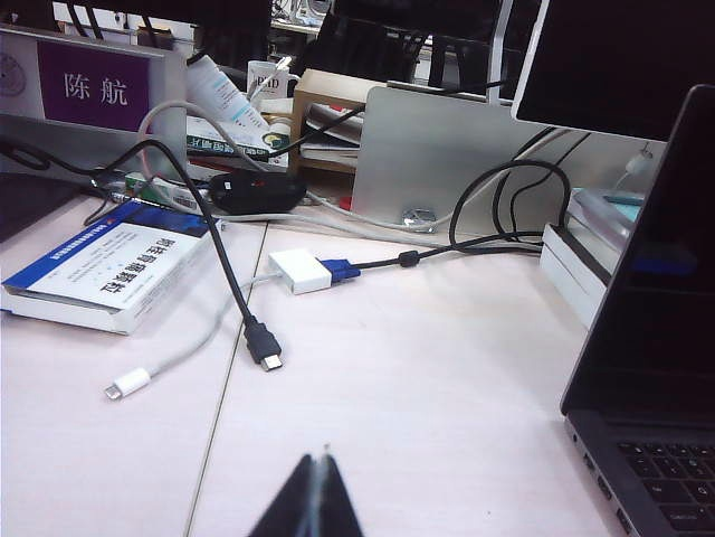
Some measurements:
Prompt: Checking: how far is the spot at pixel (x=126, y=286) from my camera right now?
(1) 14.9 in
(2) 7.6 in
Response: 1

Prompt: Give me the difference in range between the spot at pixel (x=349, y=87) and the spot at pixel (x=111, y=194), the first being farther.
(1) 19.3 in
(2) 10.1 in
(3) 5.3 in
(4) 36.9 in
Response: 3

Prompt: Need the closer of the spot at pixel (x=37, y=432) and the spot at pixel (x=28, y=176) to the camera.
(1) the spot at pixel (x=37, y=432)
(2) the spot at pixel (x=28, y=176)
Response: 1

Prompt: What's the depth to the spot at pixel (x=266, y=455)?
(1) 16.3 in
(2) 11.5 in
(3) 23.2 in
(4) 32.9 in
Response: 2

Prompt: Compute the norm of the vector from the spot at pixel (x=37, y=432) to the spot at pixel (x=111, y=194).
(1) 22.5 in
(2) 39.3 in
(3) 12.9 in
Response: 3

